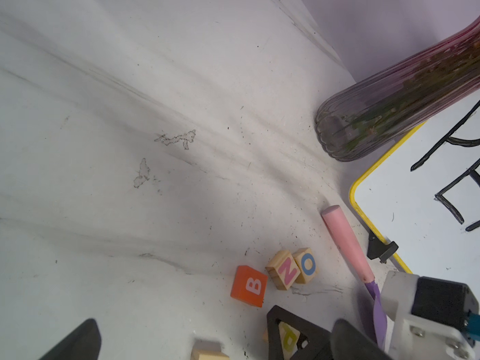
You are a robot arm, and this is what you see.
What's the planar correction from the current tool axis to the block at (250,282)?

The in-plane displacement from the gripper axis to the block at (250,282) amounts to 31 mm to the right and 78 mm down.

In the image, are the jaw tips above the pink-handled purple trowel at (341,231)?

No.

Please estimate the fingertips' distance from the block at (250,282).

Around 134 mm to the block at (250,282).

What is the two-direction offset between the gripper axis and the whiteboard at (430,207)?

The in-plane displacement from the gripper axis to the whiteboard at (430,207) amounts to 314 mm to the right and 71 mm down.

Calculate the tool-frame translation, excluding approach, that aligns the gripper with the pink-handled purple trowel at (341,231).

In gripper coordinates, pointing the fingers straight at the pink-handled purple trowel at (341,231) calls for a shift of 164 mm to the right and 83 mm down.

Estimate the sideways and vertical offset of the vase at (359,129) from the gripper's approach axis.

The in-plane displacement from the gripper axis to the vase at (359,129) amounts to 201 mm to the right and 28 mm up.

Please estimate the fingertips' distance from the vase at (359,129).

Around 341 mm to the vase at (359,129).

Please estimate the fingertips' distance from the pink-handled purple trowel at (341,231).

Around 269 mm to the pink-handled purple trowel at (341,231).

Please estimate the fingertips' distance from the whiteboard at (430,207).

Around 400 mm to the whiteboard at (430,207).

